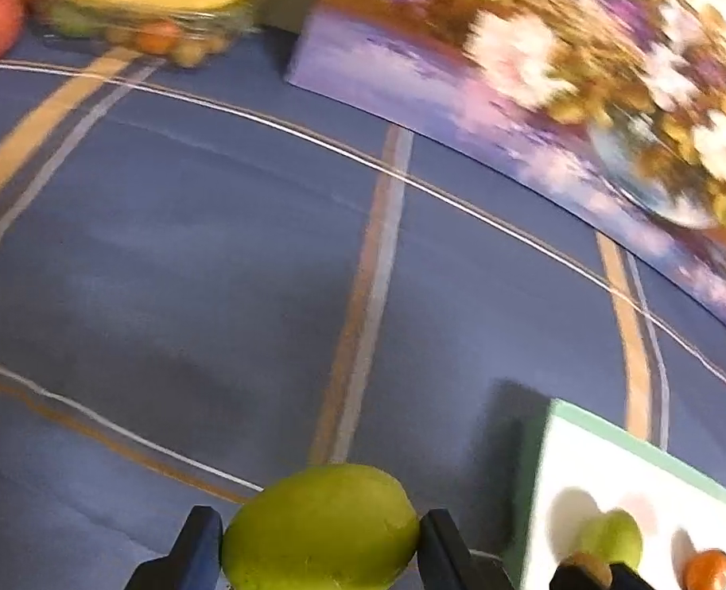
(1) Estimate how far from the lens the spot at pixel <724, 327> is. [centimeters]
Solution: 45.3
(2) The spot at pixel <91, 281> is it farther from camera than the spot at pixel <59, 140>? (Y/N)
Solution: N
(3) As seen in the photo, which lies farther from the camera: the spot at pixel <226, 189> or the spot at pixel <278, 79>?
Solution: spot at pixel <278, 79>
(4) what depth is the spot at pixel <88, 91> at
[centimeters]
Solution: 28.3
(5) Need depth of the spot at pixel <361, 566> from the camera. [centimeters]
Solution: 10.1
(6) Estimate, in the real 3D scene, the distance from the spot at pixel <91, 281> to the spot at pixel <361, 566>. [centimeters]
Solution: 18.5
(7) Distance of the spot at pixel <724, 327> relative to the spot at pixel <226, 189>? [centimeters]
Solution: 53.6
